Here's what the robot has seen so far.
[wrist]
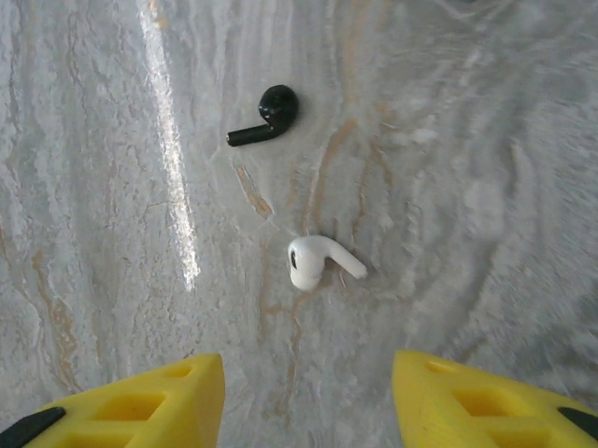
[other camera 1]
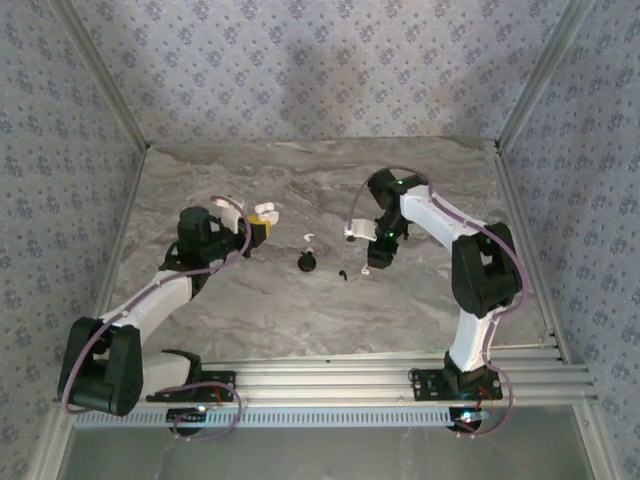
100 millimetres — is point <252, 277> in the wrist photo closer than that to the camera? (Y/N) N
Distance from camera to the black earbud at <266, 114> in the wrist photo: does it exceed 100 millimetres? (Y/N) Y
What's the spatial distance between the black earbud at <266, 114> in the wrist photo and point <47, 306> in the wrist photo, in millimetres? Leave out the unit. 148
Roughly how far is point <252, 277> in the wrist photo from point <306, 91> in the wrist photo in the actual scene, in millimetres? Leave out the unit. 81
